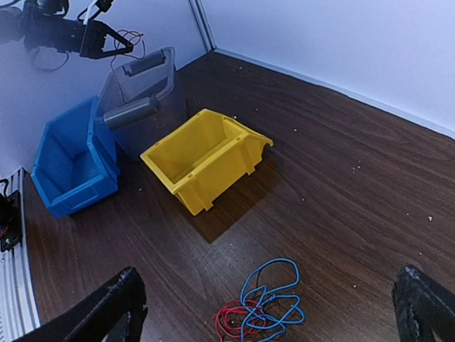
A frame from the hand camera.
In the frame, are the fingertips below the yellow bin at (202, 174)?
Yes

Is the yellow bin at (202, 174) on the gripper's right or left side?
Left

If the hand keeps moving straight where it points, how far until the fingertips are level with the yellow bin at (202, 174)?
28.3 centimeters

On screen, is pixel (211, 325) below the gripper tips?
Yes

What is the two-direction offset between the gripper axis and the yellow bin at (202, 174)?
9.1 centimeters left / 13.0 centimeters down

